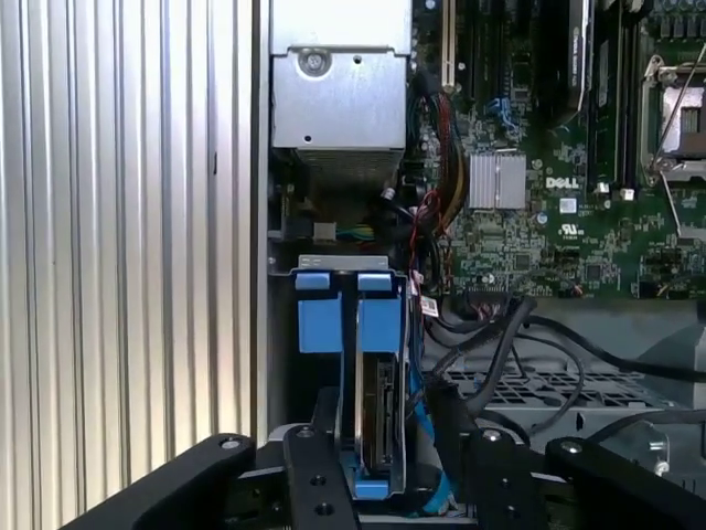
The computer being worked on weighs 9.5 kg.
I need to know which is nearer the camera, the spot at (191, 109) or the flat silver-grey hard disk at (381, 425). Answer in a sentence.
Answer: Between the flat silver-grey hard disk at (381, 425) and the spot at (191, 109), the nearer to the camera turns out to be the flat silver-grey hard disk at (381, 425).
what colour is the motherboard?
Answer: The motherboard is green.
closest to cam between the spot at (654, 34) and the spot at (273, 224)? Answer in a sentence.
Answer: Between the spot at (273, 224) and the spot at (654, 34), the nearer to the camera turns out to be the spot at (273, 224).
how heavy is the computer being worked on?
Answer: It weighs 9.5 kg.
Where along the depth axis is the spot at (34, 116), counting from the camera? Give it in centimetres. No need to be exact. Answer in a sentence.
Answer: The spot at (34, 116) sits 36 cm from the camera.
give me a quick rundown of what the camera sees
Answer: Looking down into an open desktop computer, with a boxy metal unit at the top, a drive bay with blue plastic parts below it, and a Dell motherboard at the upper right. Black cables run across the lower right, and a ribbed metal surface fills the left side. The black gripper is at the bottom edge, over the drive bay area.
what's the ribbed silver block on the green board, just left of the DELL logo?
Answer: a heatsink
